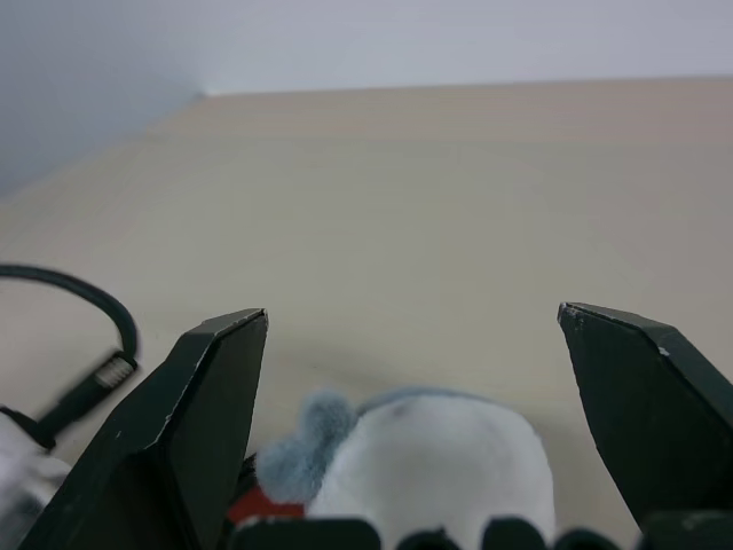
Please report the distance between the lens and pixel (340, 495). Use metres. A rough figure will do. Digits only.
0.12

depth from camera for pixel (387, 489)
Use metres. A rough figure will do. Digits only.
0.12

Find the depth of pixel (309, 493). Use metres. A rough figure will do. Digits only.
0.13

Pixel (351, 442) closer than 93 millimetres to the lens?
Nope.

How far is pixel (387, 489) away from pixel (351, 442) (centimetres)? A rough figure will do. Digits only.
2

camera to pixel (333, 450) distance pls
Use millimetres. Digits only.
133

